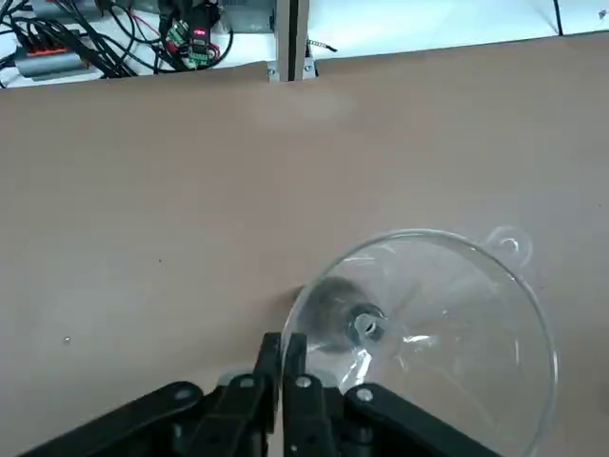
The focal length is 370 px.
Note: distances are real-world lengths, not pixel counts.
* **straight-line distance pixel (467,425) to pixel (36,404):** 56 cm
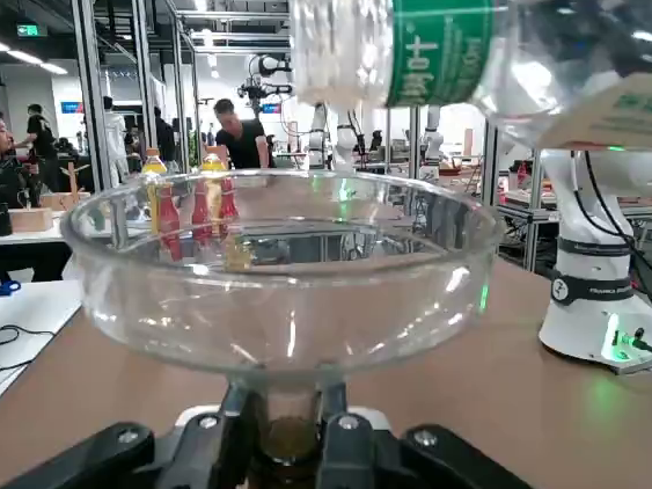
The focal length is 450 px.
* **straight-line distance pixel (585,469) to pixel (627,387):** 24 cm
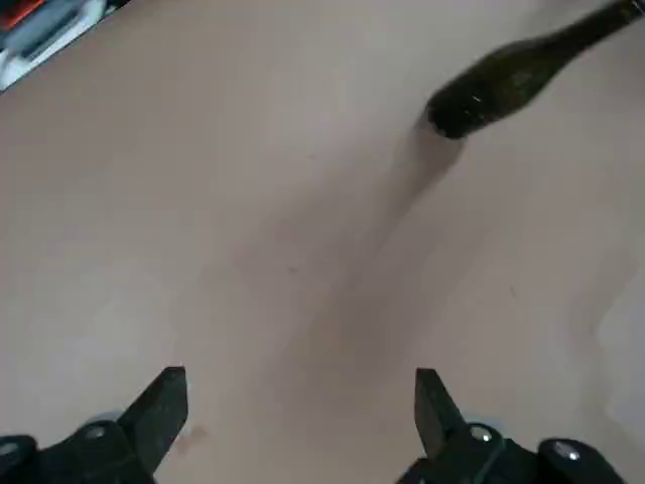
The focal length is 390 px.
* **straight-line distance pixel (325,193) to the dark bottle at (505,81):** 27 cm
